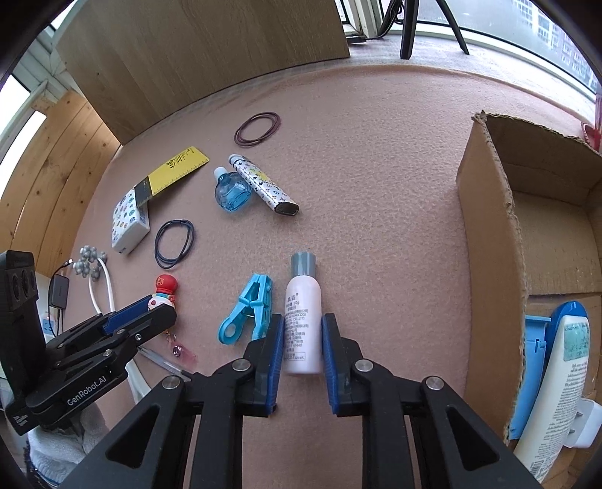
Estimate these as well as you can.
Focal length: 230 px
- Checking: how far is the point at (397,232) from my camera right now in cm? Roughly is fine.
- 14 centimetres
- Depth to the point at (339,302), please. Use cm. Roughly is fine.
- 14 centimetres
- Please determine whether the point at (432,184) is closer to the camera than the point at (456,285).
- no
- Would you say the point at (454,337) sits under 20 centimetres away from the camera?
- yes
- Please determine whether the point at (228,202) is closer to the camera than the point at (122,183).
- yes
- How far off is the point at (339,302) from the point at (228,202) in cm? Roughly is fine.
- 11 centimetres
